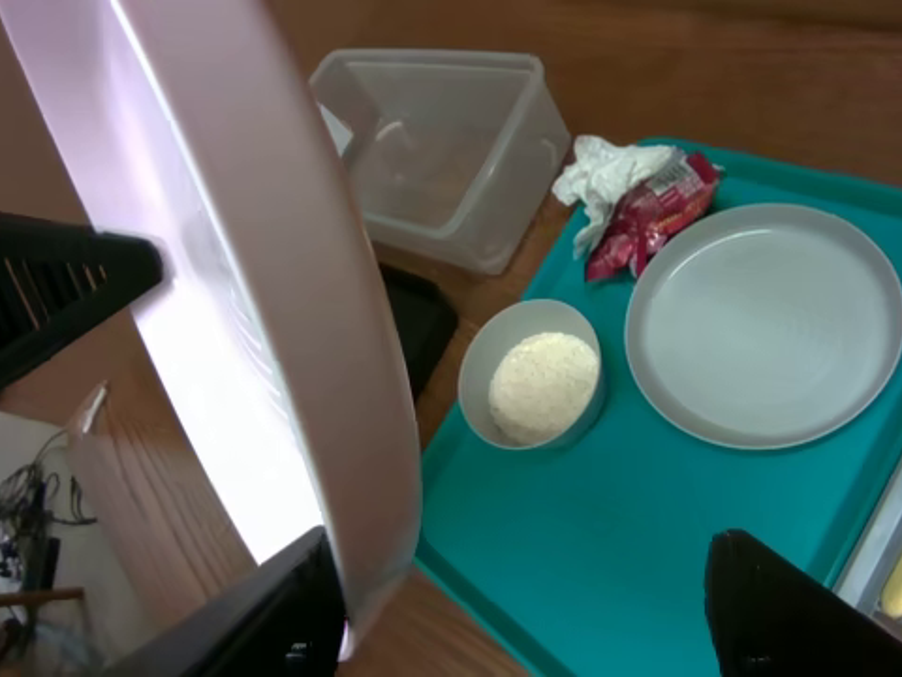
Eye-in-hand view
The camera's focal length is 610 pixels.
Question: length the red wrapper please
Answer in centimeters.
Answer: 12.7

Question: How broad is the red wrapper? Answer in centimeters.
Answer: 4.9

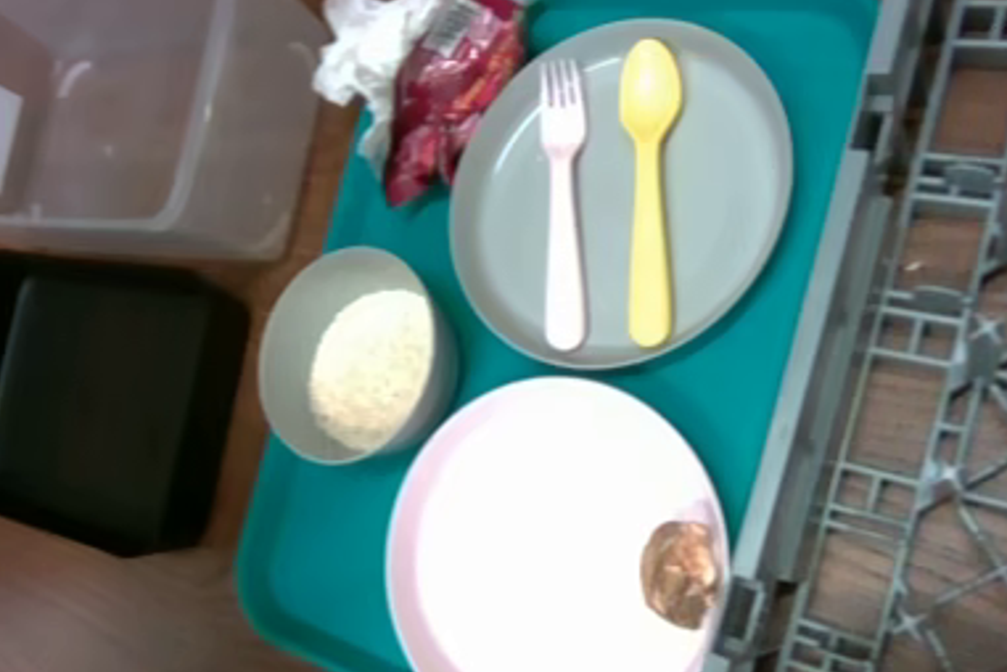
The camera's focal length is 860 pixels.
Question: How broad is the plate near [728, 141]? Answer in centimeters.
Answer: 18.6

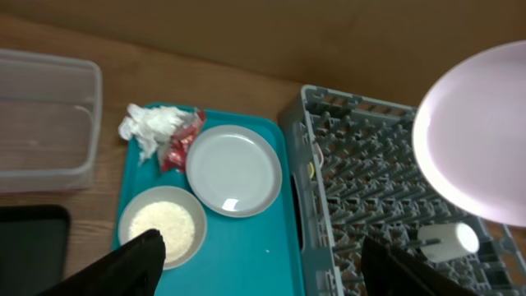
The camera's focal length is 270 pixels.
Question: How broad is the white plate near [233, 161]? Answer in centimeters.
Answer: 18.5

